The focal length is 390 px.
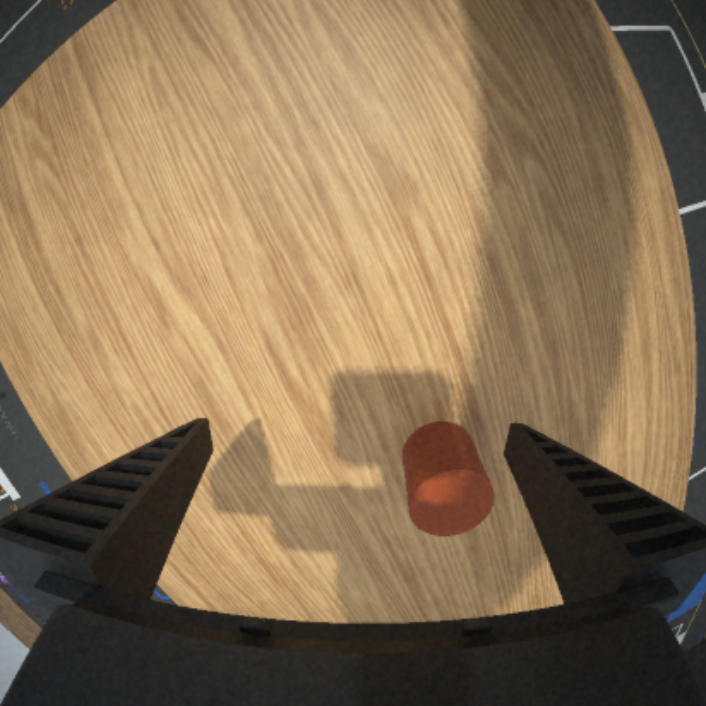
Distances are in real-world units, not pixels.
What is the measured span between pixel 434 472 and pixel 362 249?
3.72 inches

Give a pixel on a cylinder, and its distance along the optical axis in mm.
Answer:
[446,480], 144 mm

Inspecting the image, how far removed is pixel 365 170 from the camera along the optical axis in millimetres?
147

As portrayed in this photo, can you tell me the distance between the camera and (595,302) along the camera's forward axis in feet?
0.520

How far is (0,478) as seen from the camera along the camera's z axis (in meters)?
0.214

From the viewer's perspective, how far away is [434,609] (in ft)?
0.744

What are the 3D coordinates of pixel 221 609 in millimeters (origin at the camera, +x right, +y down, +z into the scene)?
(-99, 195, 238)

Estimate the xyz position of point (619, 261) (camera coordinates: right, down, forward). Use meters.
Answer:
(0.127, -0.046, 0.151)

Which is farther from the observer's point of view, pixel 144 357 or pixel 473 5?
pixel 144 357

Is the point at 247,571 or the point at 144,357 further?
the point at 247,571

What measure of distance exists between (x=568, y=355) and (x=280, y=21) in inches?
7.94

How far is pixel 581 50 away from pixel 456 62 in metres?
0.066

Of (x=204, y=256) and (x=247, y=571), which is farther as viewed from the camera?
(x=247, y=571)

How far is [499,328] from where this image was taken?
165 mm

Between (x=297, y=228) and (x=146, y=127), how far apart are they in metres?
0.089

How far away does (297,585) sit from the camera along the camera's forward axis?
222mm

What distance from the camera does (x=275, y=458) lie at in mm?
190

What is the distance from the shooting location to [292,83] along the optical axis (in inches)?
5.31
